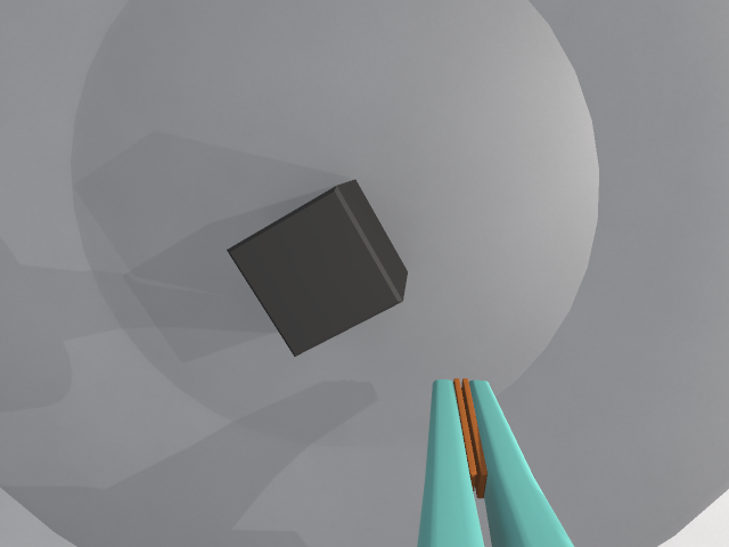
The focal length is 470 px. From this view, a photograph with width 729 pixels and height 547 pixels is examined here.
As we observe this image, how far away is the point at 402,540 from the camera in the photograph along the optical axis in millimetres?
148

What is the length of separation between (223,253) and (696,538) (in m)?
0.178

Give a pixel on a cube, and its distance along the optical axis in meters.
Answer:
[322,268], 0.107 meters

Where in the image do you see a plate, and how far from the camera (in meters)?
(506, 188), 0.126 meters

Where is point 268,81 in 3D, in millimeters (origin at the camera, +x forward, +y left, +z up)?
(128, 26, 52)

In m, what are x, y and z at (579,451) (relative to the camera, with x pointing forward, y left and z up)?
(0.134, -0.063, -0.052)

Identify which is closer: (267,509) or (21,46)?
(21,46)

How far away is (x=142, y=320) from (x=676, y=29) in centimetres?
16.6

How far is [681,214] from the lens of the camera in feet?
0.383

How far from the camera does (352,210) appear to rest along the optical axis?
0.347 feet

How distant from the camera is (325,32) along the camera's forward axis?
0.123 m

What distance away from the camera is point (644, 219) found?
0.395 ft

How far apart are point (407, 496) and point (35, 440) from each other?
11.8 cm

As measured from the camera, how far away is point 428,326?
13.9cm

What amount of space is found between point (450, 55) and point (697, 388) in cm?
11.0

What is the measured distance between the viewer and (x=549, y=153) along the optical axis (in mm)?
123

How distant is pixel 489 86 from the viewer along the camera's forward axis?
0.121 m
